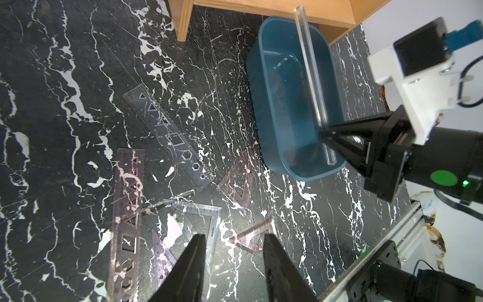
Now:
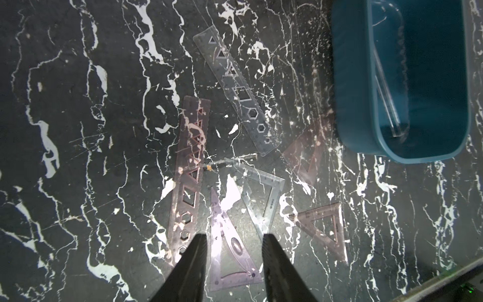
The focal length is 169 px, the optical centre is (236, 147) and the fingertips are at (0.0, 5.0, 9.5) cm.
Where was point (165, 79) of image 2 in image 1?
[96, 136]
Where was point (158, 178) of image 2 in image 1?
[93, 232]
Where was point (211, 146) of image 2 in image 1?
[149, 190]
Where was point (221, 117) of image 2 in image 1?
[156, 163]
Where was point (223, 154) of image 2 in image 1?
[161, 195]
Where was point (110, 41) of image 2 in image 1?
[31, 107]
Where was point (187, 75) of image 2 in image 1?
[118, 129]
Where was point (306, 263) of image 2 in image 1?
[249, 278]
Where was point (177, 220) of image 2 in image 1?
[118, 270]
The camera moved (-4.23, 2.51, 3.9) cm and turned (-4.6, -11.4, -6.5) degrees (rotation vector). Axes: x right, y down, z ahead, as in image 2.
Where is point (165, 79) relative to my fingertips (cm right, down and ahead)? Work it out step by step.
In image 1: (96, 136)
Lens distortion: small, but non-square pixels can throw off triangulation
Estimated depth: about 19.0 cm
Right of the camera: about -7.9 cm
Down from the camera: about -7.1 cm
Offset = (right, down, depth) - fingertips = (-7.9, -7.1, 19.0) - (0.0, 5.0, 9.5) = (-7.9, -12.1, 9.5) cm
Would closing now pinch that exact spot? no
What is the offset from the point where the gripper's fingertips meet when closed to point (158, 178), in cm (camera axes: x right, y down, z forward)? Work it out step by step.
In image 1: (93, 232)
Lens distortion: small
Without the rotation = (93, 232) rotated by (4.6, 11.4, 6.5) degrees = (140, 194)
Shift in x = 140 - 158 = -18 px
Pixels from centre = 140 - 236 = -96 px
Depth = (focal length * move right - pixels from centre * move ahead) / shift = (169 * (-4.23) - (-96) * 3.9) / (-18) = (-714.87 - (-374.4)) / (-18) = -340.47 / (-18) = 18.9 cm
Right of the camera: about -8.7 cm
Down from the camera: about 3.3 cm
Offset = (right, down, depth) - fingertips = (-8.7, 3.3, 18.9) - (0.0, 5.0, 9.5) = (-8.7, -1.7, 9.4) cm
Would closing now pinch that exact spot? no
